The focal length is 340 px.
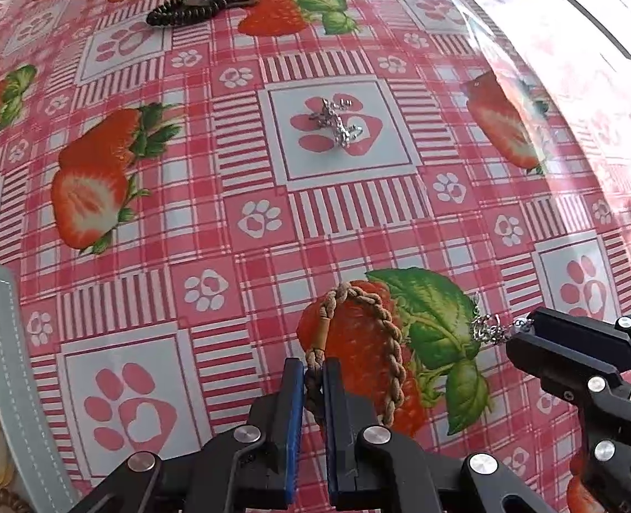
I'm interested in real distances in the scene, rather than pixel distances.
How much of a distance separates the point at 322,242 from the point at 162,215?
7.8 cm

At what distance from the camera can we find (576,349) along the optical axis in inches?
4.30

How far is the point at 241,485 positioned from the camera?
64 millimetres

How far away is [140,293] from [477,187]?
0.590ft

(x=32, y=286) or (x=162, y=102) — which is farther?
(x=162, y=102)

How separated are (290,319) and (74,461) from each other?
0.13m

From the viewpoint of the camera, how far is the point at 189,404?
0.423 ft

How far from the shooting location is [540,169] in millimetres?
179

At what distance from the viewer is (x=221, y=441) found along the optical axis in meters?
0.07

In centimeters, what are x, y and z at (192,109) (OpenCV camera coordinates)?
(-6.8, -8.3, 17.0)

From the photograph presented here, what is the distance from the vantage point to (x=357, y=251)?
0.15m

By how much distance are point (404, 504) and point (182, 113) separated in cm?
19.7

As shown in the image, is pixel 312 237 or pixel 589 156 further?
pixel 589 156

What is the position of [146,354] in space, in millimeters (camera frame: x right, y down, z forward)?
(-75, 42, 133)

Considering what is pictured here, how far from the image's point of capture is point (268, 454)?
0.239ft

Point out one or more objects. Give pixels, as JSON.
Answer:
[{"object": "braided tan rope bracelet", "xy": [381, 338]}, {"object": "black coil hair tie", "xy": [188, 7]}, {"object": "white jewelry box", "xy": [0, 344]}]

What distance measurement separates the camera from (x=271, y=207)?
0.16 m

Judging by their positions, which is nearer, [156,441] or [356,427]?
[356,427]
